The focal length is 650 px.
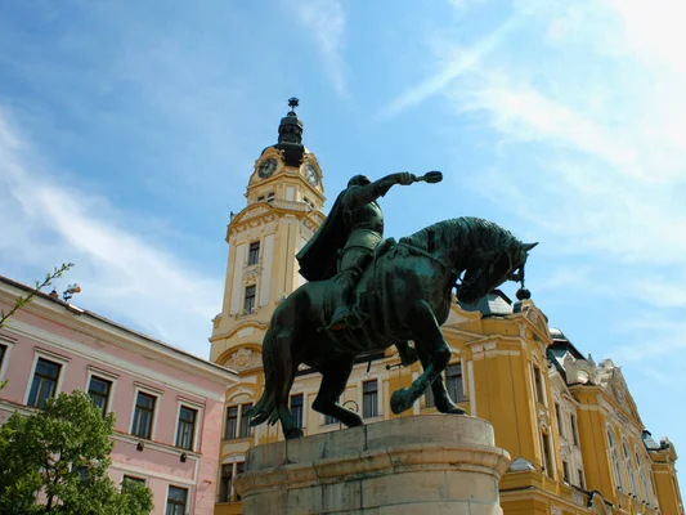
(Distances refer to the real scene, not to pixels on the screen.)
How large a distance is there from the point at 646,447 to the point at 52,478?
146ft

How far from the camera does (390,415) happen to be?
97.5ft

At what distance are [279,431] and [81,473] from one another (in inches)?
538

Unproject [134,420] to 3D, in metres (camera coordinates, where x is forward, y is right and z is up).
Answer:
(22.22, -7.07, -5.52)

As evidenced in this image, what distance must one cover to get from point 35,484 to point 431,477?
1182 cm

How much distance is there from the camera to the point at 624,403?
137ft

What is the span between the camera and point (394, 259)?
6.58 meters

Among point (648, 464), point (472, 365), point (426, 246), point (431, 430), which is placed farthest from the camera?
point (648, 464)

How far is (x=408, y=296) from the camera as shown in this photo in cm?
630

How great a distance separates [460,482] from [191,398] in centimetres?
2054

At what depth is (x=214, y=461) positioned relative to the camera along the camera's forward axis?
24.5 meters

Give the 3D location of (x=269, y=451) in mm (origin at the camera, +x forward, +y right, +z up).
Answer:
(6507, -731, -1932)

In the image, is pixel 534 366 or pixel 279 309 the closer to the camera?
pixel 279 309

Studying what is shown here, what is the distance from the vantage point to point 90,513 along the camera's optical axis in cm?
1475

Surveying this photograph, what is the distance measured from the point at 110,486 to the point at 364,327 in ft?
38.7

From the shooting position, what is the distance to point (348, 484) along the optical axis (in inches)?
225

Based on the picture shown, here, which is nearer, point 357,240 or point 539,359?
point 357,240

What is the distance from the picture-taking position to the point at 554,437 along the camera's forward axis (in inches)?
1158

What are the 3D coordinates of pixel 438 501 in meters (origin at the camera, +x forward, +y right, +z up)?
(5.28, 0.77, -1.98)

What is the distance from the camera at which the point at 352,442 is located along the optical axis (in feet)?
19.5

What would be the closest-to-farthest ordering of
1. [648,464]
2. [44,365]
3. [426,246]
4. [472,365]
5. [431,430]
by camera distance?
[431,430] → [426,246] → [44,365] → [472,365] → [648,464]

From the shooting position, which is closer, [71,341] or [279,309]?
[279,309]

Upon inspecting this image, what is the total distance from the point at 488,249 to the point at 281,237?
3294cm
